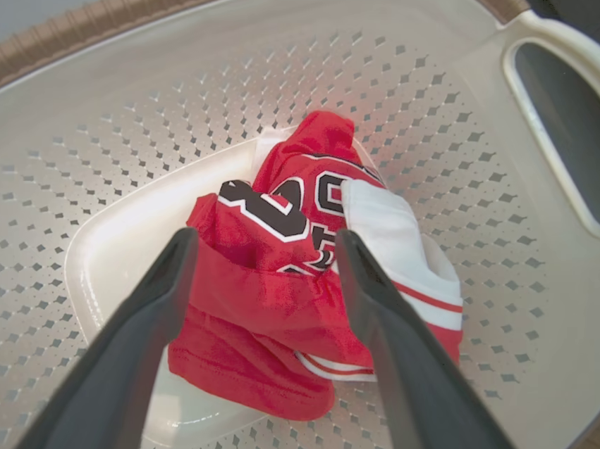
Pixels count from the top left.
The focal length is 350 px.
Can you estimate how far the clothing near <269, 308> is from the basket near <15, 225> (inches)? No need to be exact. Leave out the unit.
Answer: 6
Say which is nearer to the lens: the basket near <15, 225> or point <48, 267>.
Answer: basket near <15, 225>
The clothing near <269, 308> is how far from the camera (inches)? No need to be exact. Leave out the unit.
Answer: 7
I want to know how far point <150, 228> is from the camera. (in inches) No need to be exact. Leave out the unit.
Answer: 10
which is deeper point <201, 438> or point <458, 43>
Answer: point <201, 438>
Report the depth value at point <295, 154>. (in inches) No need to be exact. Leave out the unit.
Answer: 9
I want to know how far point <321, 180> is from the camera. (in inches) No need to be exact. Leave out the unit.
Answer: 9
